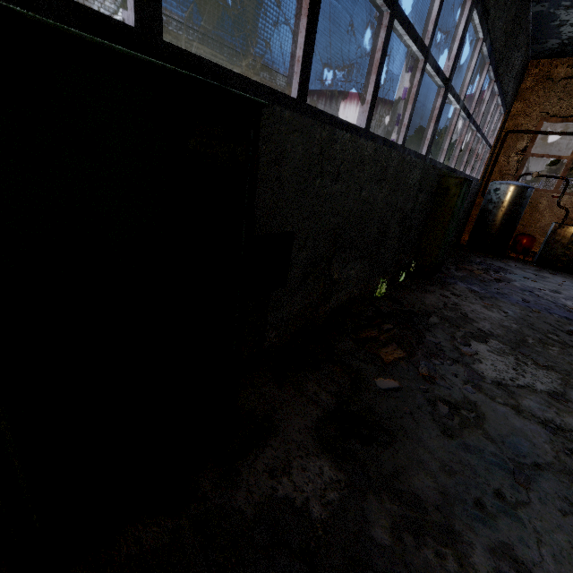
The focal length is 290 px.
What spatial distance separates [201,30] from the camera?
23.2m

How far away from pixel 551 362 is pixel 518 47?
910cm

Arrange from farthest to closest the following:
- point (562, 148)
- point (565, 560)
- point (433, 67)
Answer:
1. point (562, 148)
2. point (433, 67)
3. point (565, 560)

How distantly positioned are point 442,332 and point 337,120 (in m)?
3.76

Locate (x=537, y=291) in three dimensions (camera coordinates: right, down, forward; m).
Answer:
(6.85, 0.13, 7.82)

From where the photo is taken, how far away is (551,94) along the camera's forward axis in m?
10.3

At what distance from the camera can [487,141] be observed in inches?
383

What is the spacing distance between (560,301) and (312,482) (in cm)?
853

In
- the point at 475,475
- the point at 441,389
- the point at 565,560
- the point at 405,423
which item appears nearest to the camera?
the point at 565,560

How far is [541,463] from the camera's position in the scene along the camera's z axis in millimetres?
2676

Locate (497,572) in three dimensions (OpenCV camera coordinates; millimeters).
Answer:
(1363, 1849, 1852)

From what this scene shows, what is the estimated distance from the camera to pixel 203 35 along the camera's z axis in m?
23.7

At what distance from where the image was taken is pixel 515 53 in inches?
316

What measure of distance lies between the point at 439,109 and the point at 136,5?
17.4ft

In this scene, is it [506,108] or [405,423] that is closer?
[405,423]

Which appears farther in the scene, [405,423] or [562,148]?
[562,148]

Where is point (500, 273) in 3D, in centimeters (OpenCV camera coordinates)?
(671, -41, 900)

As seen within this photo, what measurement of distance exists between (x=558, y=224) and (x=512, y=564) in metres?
12.4

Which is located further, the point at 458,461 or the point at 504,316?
the point at 504,316

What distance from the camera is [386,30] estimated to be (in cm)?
300

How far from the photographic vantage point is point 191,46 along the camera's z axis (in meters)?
23.3

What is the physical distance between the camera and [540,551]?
2.00m

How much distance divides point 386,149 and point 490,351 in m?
3.43
